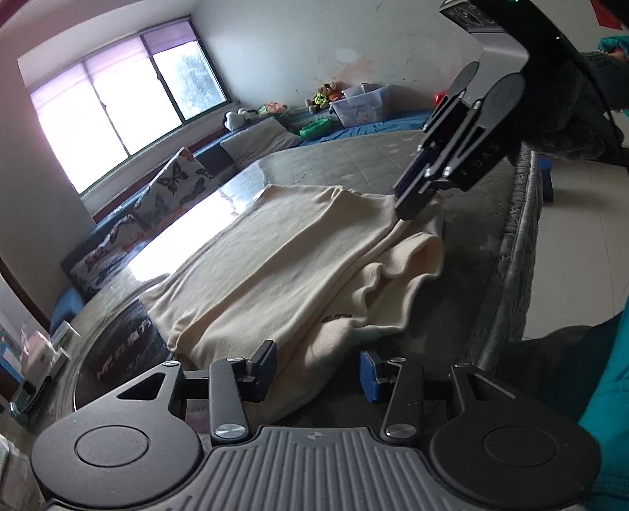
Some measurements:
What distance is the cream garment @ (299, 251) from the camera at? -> 26cm
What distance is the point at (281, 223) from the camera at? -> 36cm
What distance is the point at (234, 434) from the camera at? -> 6cm
